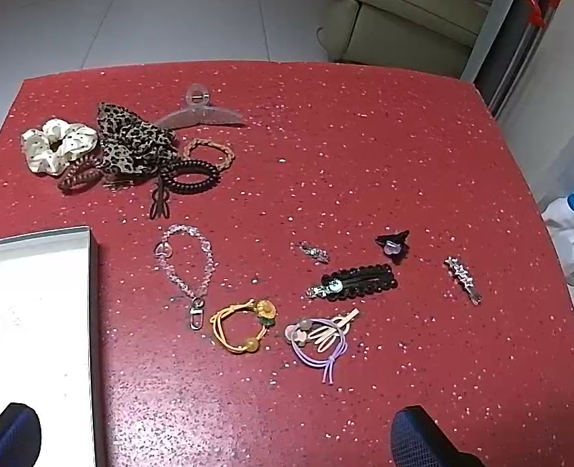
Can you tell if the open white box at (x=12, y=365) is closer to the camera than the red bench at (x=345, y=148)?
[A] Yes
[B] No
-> [A] Yes
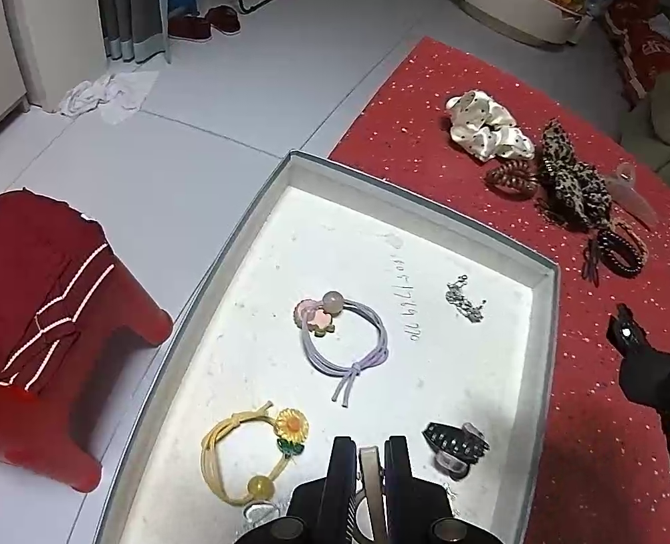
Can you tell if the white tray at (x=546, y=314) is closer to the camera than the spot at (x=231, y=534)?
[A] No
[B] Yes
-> [A] No
